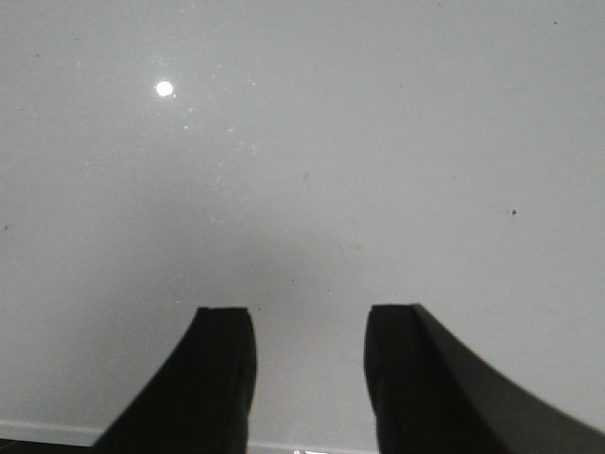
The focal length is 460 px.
How far do you reckon pixel <368, 74> is from pixel <110, 267> in centimetres? Return JSON. Answer: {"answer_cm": 23.5}
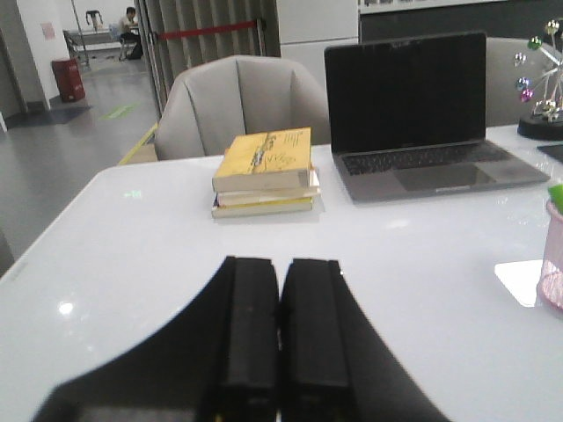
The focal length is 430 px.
How far do you reckon pixel <543, 228> is from pixel <492, 323> in centimetres? Return JSON. Answer: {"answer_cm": 20.8}
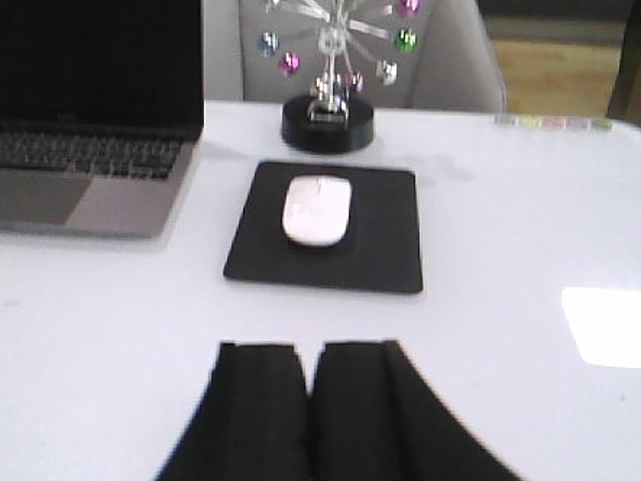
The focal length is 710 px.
How far do you reckon pixel <128, 304> is from pixel <174, 407> in centimetres? Return JSON. Answer: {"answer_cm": 11.2}
